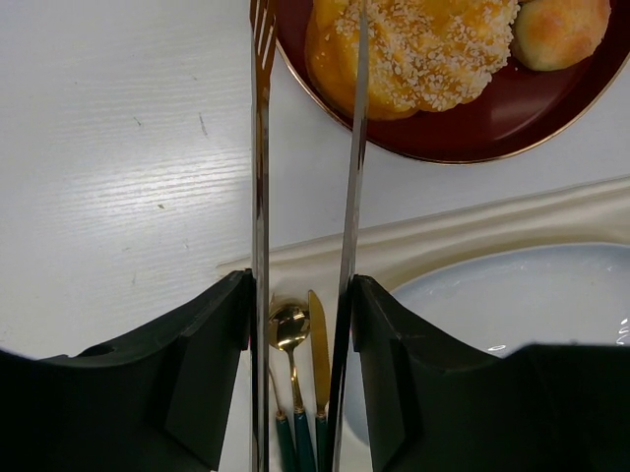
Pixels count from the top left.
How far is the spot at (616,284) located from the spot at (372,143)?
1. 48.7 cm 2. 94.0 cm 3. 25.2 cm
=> 3
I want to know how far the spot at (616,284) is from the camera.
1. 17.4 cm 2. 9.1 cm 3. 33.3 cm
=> 3
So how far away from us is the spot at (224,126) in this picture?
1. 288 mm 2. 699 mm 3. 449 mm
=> 1
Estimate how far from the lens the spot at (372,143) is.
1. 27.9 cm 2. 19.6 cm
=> 1
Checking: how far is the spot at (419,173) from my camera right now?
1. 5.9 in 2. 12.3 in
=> 2
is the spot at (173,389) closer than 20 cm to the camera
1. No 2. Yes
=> 2
